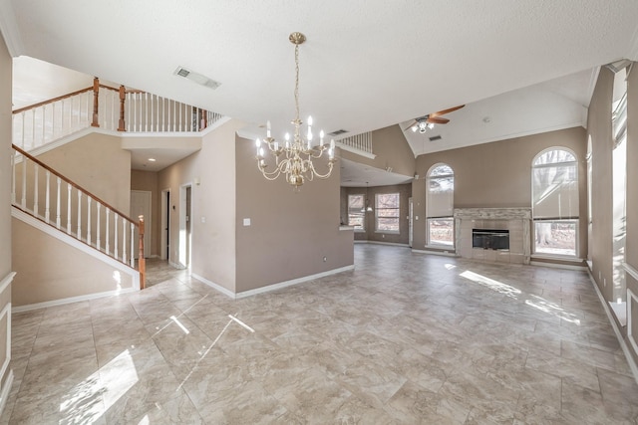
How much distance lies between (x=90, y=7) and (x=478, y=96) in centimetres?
339

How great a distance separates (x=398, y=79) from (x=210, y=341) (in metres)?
3.23

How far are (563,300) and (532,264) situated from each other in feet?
10.6

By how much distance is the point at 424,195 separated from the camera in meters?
8.66

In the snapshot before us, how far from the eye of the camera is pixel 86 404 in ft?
5.78

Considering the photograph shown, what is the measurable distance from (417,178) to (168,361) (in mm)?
8458

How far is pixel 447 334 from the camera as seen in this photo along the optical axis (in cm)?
280

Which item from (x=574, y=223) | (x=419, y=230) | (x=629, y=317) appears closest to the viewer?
(x=629, y=317)

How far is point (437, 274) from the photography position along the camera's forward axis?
18.4 ft

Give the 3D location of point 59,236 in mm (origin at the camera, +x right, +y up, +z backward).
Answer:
(-3731, -344, -3672)

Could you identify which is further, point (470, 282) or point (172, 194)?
point (172, 194)

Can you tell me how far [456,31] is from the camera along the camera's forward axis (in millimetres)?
1805

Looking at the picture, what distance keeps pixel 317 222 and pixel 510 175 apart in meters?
5.72

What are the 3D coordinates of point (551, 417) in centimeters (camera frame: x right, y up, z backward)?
(151, -133, -166)

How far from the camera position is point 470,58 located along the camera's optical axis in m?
2.11

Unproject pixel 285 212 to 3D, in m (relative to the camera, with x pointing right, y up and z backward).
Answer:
(-0.60, 0.00, -4.62)

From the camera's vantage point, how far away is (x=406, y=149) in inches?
334

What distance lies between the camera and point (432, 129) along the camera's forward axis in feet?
25.7

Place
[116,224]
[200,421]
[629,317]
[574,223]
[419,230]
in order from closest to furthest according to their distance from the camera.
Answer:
[200,421] < [629,317] < [116,224] < [574,223] < [419,230]

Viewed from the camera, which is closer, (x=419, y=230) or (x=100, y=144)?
(x=100, y=144)

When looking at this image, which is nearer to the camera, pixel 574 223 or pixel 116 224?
pixel 116 224

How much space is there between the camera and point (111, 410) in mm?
1705

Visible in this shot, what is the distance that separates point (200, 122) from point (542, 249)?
877cm
